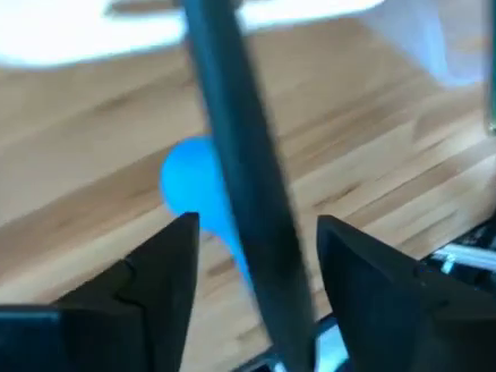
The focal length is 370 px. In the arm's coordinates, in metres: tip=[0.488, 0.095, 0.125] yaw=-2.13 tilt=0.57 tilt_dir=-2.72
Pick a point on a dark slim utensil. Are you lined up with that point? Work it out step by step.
Dark slim utensil: at (238, 157)
Spot straight below the gripper: (257, 235)
Gap right in the picture ≈ -0.008 m
Gap up in the picture ≈ 0.032 m
Picture right, in the arm's axes = (cos(yaw), sin(yaw)) = (cos(-2.13), sin(-2.13)) = (-0.531, -0.848)
Picture up, in the arm's axes = (-sin(yaw), cos(yaw)) = (0.848, -0.531)
Move = gap right × picture right + gap up × picture up = -0.008 × (-0.531, -0.848) + 0.032 × (0.848, -0.531) = (0.031, -0.010) m
Target = tip + move = (0.488, 0.095) + (0.031, -0.010) = (0.519, 0.085) m
Length of the move = √(0.031² + (-0.010)²) = 0.033 m
Lined up (within 0.02 m)? 0.033 ≥ 0.02, so no
